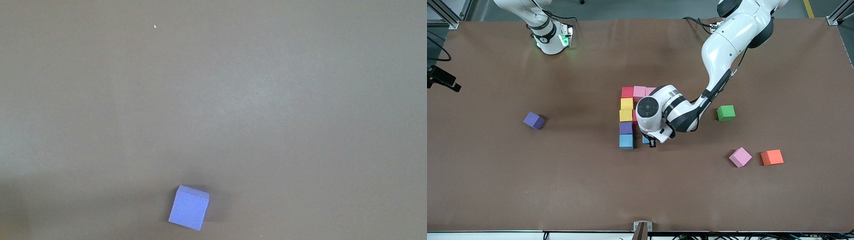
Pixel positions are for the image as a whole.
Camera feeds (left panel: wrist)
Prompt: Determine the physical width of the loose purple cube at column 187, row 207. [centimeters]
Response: Approximately 6.2cm

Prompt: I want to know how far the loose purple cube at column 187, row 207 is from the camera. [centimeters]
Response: Approximately 57.3cm

